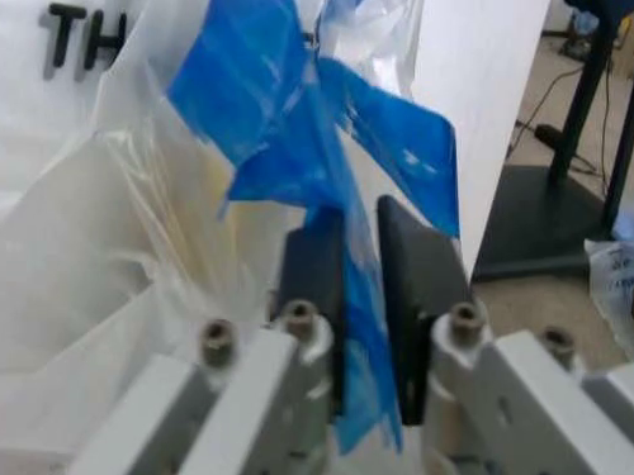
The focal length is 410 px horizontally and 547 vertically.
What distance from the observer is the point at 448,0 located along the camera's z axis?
1.426 ft

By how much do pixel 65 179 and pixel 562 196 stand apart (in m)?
1.358

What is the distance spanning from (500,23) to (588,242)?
29.72 inches

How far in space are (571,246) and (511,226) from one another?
15.3 cm

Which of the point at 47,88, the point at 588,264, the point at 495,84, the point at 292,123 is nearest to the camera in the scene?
the point at 292,123

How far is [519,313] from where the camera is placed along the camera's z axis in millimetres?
985

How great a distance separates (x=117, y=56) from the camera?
250 millimetres

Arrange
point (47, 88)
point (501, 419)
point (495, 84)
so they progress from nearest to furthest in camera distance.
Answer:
point (501, 419) → point (47, 88) → point (495, 84)

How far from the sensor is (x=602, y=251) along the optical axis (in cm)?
103.6

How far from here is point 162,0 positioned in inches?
9.77

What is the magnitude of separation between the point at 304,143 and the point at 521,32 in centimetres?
53.0

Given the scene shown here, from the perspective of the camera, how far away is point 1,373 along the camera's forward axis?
278mm

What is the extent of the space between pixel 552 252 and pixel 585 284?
117 millimetres

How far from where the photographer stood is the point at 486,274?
102.0cm

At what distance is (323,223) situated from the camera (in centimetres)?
12.9

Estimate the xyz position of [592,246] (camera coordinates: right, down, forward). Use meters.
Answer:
(0.716, 0.017, 1.044)

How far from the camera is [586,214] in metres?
1.188

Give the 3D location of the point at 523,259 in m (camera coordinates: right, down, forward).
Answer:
(0.531, 0.042, 1.043)

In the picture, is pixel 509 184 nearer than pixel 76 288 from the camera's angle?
No

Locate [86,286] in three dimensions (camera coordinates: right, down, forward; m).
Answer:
(-0.149, 0.024, 0.272)

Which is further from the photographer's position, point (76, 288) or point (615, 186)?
point (615, 186)

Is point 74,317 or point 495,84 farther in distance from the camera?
point 495,84

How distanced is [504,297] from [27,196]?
3.313ft
